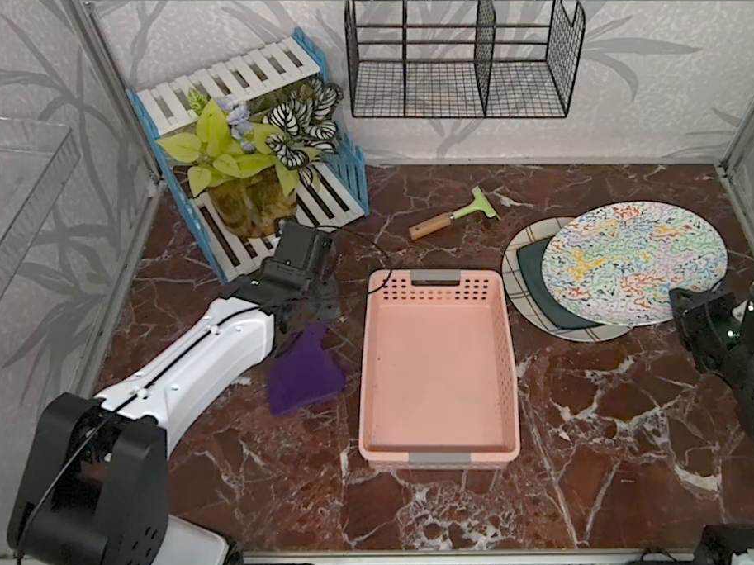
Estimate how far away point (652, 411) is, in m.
0.91
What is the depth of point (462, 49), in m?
1.07
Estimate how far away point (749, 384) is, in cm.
61.3
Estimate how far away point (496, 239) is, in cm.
111.4
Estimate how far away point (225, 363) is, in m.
0.55
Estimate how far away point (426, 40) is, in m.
1.06
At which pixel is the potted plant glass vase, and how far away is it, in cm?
(248, 158), 93.2 cm
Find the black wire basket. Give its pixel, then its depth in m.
(415, 46), 1.070 m
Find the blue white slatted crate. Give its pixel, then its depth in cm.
(158, 106), 92.7 cm
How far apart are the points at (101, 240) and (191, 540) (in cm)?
67.2
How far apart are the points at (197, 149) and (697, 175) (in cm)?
94.0
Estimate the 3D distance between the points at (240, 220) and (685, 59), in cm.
85.1
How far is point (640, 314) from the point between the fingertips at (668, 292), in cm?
5.3
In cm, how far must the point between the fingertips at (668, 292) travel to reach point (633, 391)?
19.5
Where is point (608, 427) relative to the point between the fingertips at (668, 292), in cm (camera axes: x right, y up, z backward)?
-5.9, -20.7, -7.1
